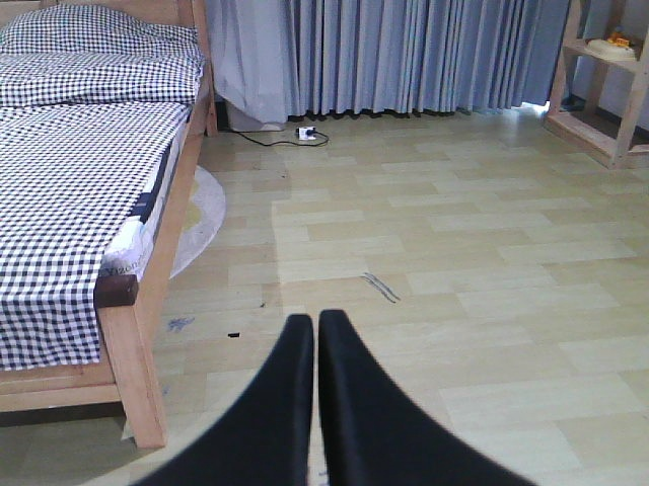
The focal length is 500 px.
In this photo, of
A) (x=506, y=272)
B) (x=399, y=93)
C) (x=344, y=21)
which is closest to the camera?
(x=506, y=272)

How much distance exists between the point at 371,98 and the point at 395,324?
1.974 metres

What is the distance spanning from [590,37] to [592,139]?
0.640 metres

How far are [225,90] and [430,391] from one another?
2.045 metres

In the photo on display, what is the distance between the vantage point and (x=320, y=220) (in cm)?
204.6

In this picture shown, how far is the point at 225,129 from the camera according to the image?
2.976 m

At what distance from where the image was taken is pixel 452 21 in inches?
115.44

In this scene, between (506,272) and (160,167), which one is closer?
(160,167)

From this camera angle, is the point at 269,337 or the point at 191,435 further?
the point at 269,337

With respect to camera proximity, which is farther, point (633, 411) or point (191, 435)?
point (633, 411)

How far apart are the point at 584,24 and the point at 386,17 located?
1120mm

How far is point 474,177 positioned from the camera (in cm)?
240.7

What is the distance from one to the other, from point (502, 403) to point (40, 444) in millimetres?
1087

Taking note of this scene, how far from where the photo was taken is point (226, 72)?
275.9 centimetres

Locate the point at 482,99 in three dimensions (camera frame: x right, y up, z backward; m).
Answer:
(1.061, 0.780, -3.196)

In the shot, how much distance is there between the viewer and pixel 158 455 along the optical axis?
1.109 metres

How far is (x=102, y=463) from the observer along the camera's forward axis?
1096 millimetres

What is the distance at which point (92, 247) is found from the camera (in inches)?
38.26

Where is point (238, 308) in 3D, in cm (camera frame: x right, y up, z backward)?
(-23.5, -26.7, -156.3)

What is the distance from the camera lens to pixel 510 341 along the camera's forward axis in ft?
4.717

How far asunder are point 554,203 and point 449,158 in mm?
597

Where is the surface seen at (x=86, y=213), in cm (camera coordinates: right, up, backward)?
(-48.7, 2.1, -108.1)

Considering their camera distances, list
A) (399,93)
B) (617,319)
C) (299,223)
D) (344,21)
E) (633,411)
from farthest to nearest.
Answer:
(399,93)
(344,21)
(299,223)
(617,319)
(633,411)
